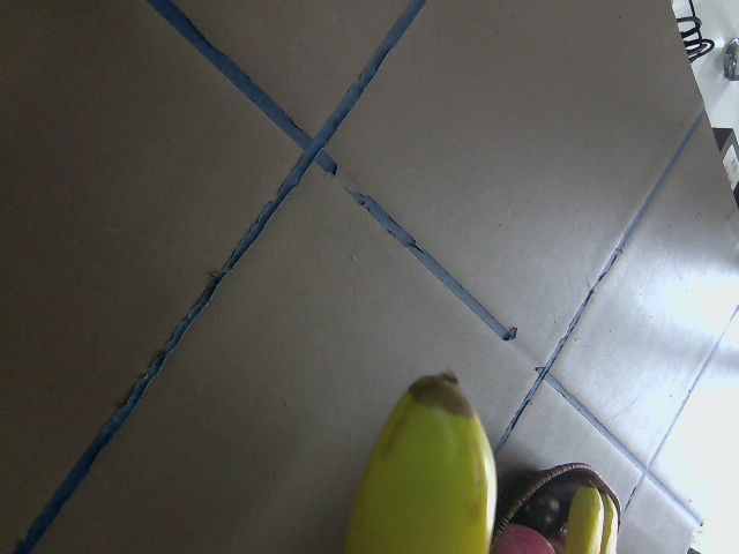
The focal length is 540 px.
> By how much does the camera's distance to the spot at 702,165 exceed its distance to the spot at 25,384, in mm? Just the number.
397
> Let me know the depth of the spot at 116,453. (Unit: mm) Just the number.
351
> From this vantage point, how far off is the spot at 456,260, in mm? Just the number.
488
> What depth does the camera see the spot at 255,403 at, in mm? Just the number.
403
> which is deeper the spot at 598,379 or the spot at 656,399
spot at 656,399
